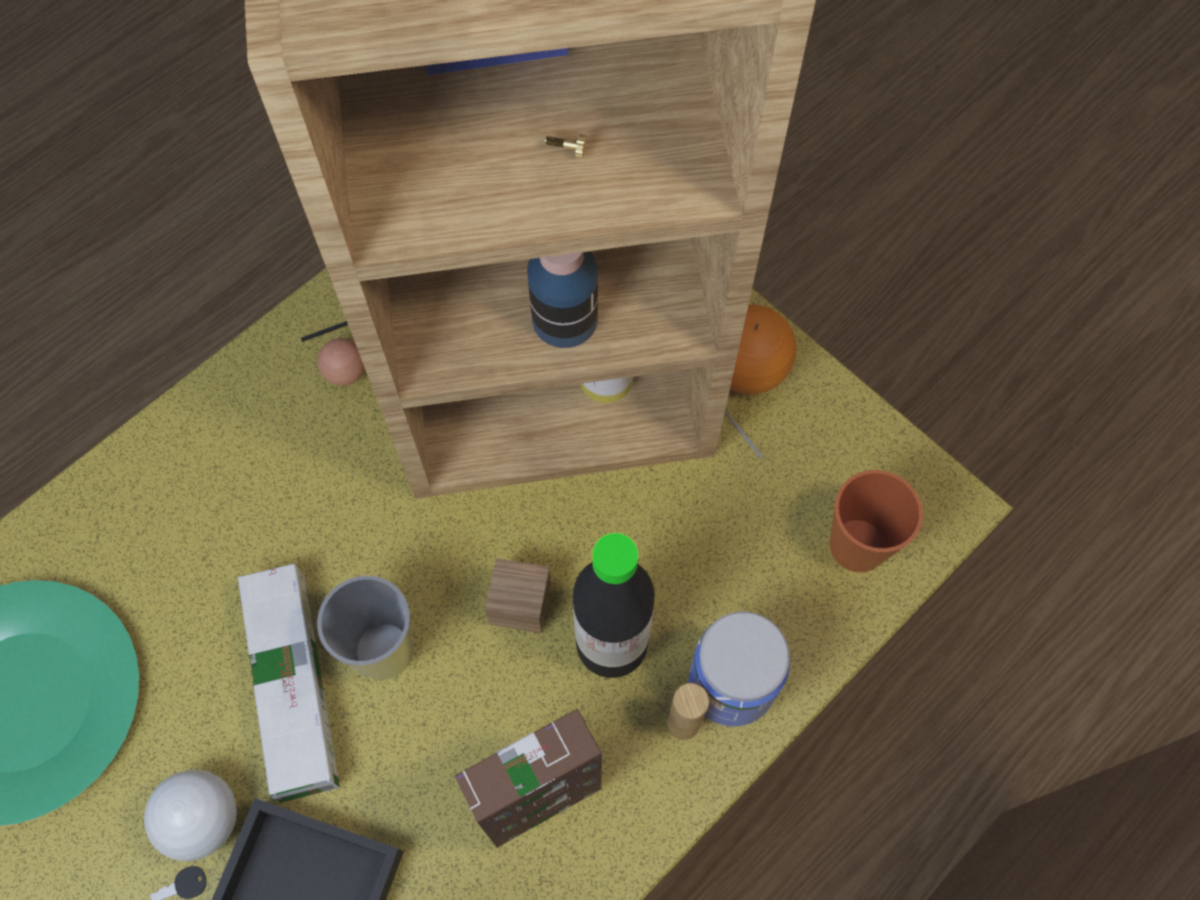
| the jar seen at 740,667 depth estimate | 913 mm. |
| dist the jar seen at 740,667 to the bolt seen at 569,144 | 402 mm. |
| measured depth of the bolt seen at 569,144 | 754 mm. |
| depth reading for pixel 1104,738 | 1702 mm. |
